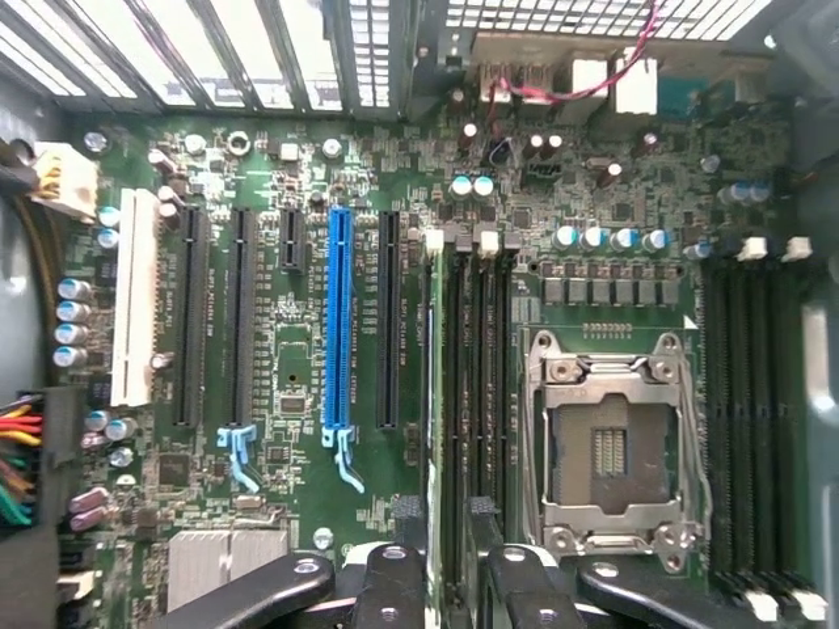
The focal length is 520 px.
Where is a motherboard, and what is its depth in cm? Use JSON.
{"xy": [350, 326], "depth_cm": 21.9}
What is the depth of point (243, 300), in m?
0.21
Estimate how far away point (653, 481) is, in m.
0.22
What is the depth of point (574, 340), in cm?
22.6
